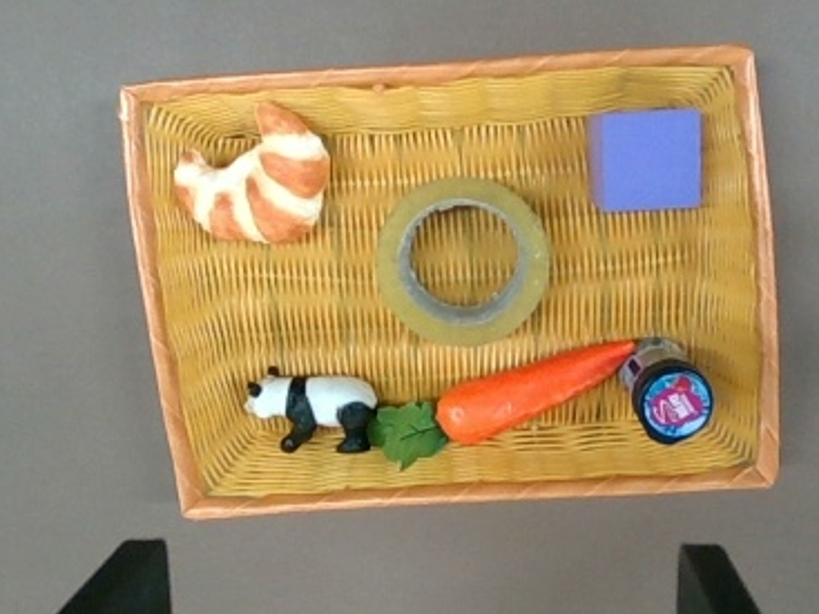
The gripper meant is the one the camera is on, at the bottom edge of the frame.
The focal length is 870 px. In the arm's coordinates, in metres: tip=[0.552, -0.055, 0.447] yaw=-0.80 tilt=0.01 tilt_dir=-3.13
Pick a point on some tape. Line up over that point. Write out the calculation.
Tape: pixel (460, 262)
Spot straight below the gripper: (470, 295)
Offset right in the image ≈ -0.006 m
Offset up in the image ≈ 0.024 m
Image right, in the arm's axes = (cos(yaw), sin(yaw)) = (cos(-0.80), sin(-0.80)) = (0.697, -0.717)
Image up, in the arm's axes = (-sin(yaw), cos(yaw)) = (0.717, 0.697)
Move = offset right × image right + offset up × image up = -0.006 × (0.697, -0.717) + 0.024 × (0.717, 0.697) = (0.013, 0.021) m
Goal = tip + move = (0.552, -0.055) + (0.013, 0.021) = (0.565, -0.034) m
Length of the move = √(0.013² + 0.021²) = 0.025 m
Lined up to begin with (within 0.02 m)? 0.025 ≥ 0.02, so no
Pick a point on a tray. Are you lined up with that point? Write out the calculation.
Tray: pixel (157, 302)
Spot straight below the gripper: (470, 295)
Offset right in the image ≈ -0.199 m
Offset up in the image ≈ 0.006 m
Image right, in the arm's axes = (cos(yaw), sin(yaw)) = (cos(-0.80), sin(-0.80)) = (0.697, -0.717)
Image up, in the arm's axes = (-sin(yaw), cos(yaw)) = (0.717, 0.697)
Move = offset right × image right + offset up × image up = -0.199 × (0.697, -0.717) + 0.006 × (0.717, 0.697) = (-0.134, 0.147) m
Goal = tip + move = (0.552, -0.055) + (-0.134, 0.147) = (0.418, 0.092) m
Length of the move = √((-0.134)² + 0.147²) = 0.199 m
Lined up (within 0.02 m)? 0.199 ≥ 0.02, so no
